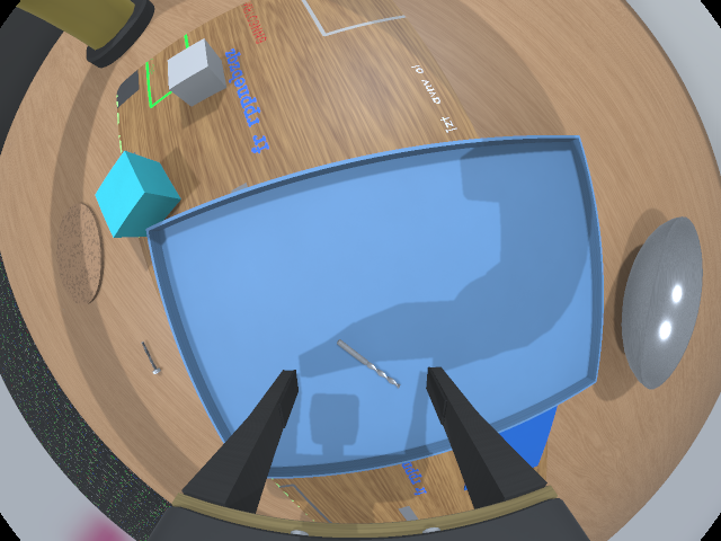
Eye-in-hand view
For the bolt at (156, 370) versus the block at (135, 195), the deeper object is the bolt.
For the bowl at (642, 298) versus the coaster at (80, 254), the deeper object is the coaster.
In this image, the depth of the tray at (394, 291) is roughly 15.7 centimetres.
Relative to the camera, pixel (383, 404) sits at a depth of 16.6 centimetres.
